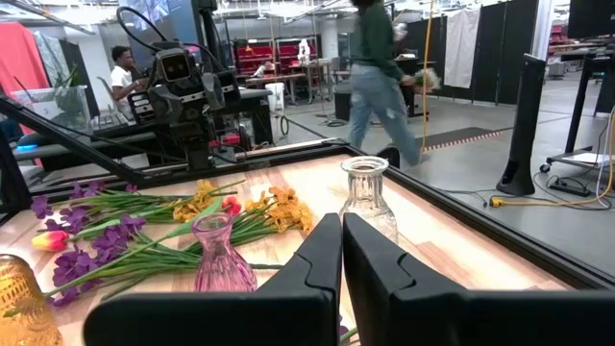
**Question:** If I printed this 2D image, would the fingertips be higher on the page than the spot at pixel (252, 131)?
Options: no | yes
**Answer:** no

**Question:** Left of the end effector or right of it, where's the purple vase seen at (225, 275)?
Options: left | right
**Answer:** left

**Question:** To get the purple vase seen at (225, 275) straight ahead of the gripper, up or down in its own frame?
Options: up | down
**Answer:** down

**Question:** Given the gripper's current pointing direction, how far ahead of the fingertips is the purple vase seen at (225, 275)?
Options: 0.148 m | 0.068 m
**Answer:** 0.148 m

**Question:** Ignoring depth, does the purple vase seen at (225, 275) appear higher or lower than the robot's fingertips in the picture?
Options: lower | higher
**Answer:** lower

